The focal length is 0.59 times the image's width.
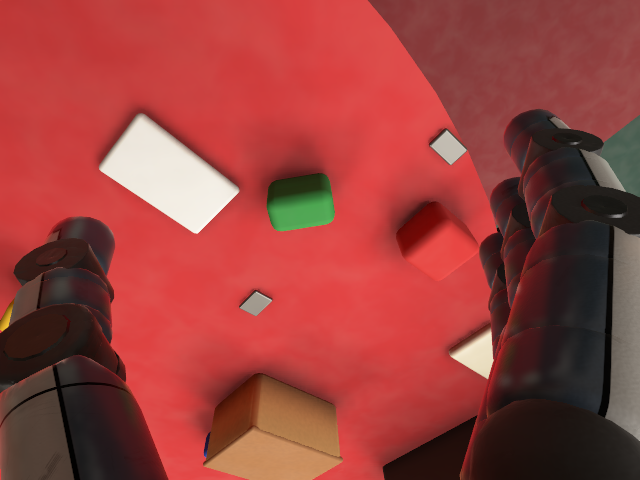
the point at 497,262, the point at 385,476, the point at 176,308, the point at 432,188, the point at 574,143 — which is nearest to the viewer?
the point at 574,143

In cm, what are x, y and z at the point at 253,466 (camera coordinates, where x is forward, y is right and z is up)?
(44.4, -7.7, -26.1)

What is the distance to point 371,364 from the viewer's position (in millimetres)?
461

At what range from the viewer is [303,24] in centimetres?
24.6

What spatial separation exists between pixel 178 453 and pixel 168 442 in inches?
1.33

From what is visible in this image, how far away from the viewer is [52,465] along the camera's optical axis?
61mm

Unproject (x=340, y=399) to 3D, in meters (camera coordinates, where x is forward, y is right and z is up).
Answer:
(0.502, 0.027, -0.208)

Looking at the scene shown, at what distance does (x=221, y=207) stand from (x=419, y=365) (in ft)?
1.018

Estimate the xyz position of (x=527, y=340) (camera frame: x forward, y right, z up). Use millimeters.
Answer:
(51, 28, -13)

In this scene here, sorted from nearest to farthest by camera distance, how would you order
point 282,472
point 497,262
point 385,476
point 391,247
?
point 497,262, point 391,247, point 282,472, point 385,476

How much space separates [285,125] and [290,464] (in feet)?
1.251

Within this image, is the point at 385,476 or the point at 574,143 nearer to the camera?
the point at 574,143

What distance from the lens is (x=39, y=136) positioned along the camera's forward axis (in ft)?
0.916

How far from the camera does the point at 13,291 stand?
1.193 feet

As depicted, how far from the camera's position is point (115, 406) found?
0.239 feet

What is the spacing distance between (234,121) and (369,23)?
0.113 metres

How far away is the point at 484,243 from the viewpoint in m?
0.146

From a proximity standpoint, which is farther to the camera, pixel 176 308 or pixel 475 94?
pixel 475 94

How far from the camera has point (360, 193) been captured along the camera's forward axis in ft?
1.055

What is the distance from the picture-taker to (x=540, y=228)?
0.082m

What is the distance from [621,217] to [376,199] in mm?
260

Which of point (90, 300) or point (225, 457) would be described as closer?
point (90, 300)

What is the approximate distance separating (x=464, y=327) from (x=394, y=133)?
24.9 centimetres
